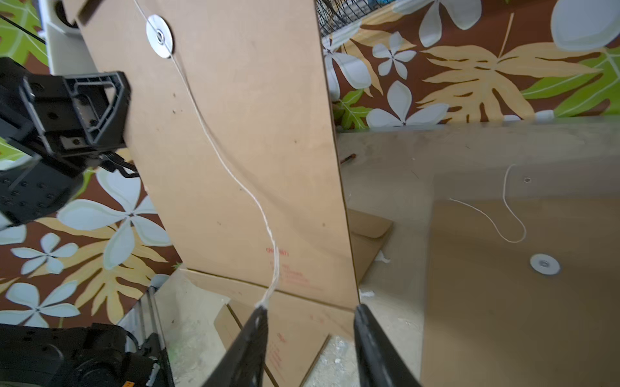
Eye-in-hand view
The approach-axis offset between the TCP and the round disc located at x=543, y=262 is 0.136 m.
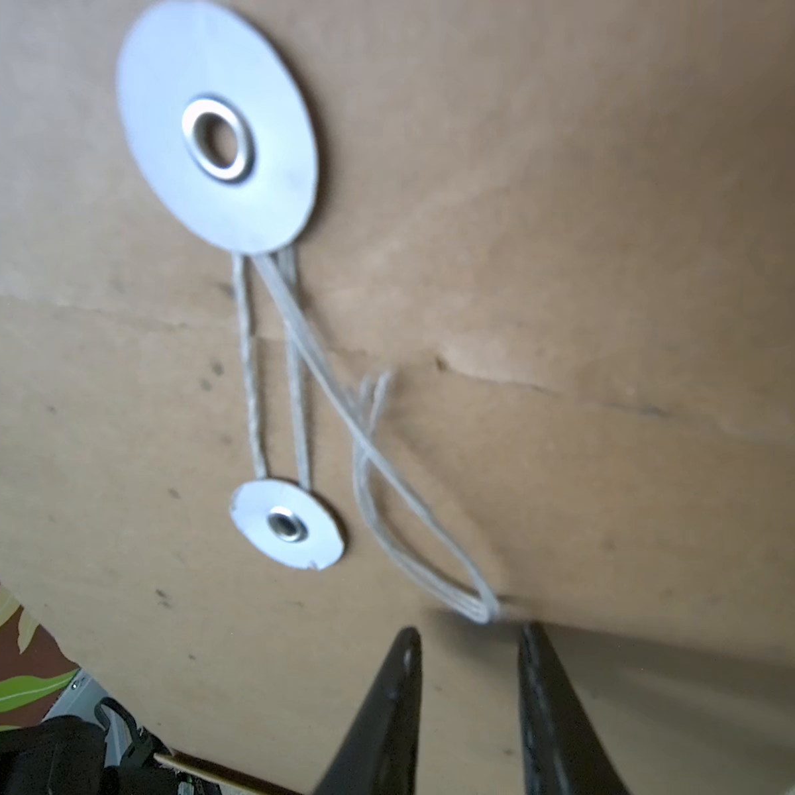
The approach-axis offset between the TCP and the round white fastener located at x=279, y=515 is 0.013 m.
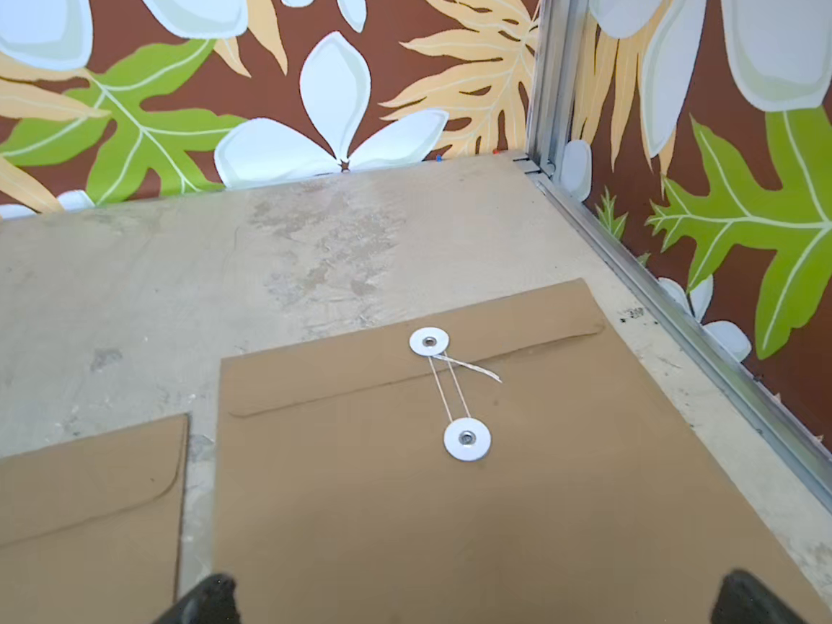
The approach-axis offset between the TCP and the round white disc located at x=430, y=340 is 0.207 m.
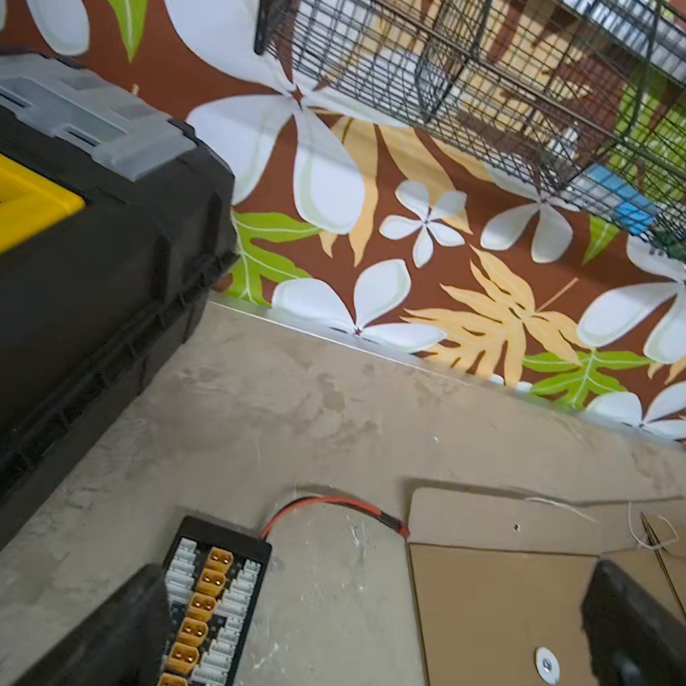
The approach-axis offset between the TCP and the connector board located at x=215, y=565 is 0.144 m.
